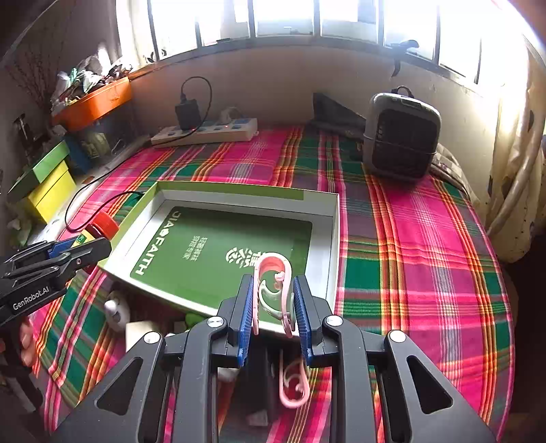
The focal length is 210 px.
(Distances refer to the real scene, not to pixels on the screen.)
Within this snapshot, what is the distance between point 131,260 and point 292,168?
25.9cm

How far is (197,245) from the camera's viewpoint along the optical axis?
0.224 metres

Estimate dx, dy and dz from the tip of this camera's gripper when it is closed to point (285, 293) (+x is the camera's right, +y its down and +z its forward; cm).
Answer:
(0.6, -0.1, -1.7)

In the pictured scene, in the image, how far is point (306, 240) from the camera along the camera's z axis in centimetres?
22.0

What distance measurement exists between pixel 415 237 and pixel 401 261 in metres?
0.048

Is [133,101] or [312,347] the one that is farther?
[133,101]

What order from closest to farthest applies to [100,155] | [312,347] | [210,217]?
[312,347] → [210,217] → [100,155]

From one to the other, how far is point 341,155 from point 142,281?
359mm

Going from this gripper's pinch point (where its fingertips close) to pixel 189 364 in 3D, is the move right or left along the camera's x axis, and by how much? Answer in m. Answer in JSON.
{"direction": "left", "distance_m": 0.026}

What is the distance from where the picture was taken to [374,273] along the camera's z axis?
0.191 meters

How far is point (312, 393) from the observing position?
124mm

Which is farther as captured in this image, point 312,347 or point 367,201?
point 367,201

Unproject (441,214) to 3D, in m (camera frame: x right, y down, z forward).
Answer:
(0.256, -0.022, 0.239)

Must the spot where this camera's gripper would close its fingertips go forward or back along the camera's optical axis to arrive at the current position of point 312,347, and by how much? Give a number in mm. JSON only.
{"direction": "back", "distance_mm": 63}

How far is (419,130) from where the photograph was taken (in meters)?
0.215

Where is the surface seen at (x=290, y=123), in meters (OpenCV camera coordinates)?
(0.044, -0.249, 0.452)

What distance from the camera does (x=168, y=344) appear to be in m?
0.064

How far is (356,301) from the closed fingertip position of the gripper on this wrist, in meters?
0.094

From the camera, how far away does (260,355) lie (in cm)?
12.7

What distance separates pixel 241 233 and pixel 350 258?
0.120 metres

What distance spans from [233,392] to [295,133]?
1.473 ft

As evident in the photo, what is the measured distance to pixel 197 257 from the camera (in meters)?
0.214

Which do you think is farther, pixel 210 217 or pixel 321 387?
pixel 210 217

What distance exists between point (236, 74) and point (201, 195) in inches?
13.36

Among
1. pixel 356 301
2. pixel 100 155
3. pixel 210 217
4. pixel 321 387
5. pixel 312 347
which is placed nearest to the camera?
pixel 312 347

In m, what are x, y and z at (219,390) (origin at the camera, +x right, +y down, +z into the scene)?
(-0.041, 0.129, 0.128)

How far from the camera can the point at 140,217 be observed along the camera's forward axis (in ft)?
0.784
